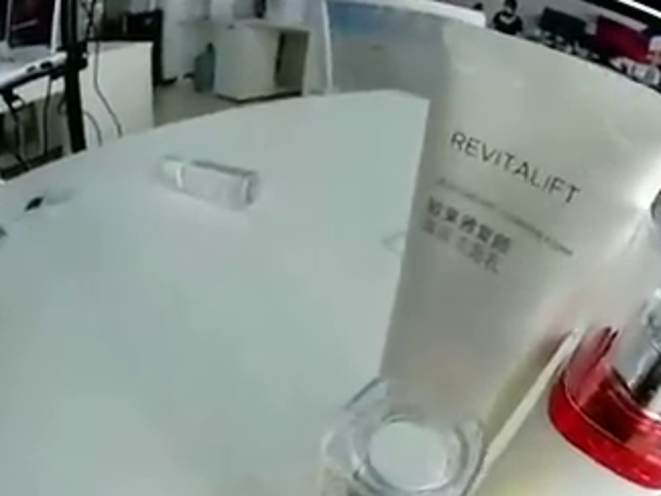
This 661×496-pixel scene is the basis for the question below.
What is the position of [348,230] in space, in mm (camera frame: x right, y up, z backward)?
(16, 15, -374)

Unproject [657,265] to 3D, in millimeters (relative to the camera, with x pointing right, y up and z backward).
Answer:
(62, 0, -65)

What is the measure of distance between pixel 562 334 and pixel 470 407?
3.5 centimetres

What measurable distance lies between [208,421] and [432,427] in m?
0.156

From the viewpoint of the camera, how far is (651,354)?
0.214 ft

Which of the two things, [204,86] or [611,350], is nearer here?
[611,350]

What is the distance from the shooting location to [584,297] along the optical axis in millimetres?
80

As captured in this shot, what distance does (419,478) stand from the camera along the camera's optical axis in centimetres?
7.0

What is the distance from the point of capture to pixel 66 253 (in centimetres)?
31.6

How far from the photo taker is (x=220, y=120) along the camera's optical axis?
2.070 feet

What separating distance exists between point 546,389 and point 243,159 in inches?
17.90

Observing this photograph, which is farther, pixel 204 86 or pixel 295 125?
pixel 204 86

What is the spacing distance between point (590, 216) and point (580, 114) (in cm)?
2.0

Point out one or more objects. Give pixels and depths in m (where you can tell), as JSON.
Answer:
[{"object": "upright white Revitalift tube", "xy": [517, 220], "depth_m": 0.085}, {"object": "small clear-capped bottle", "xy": [389, 482]}, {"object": "red-collared pump bottle", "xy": [659, 383], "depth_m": 0.063}]

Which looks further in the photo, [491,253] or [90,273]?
[90,273]

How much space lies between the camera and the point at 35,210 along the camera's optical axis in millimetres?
378

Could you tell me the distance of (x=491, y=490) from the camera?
100 mm

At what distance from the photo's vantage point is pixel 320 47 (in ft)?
3.623
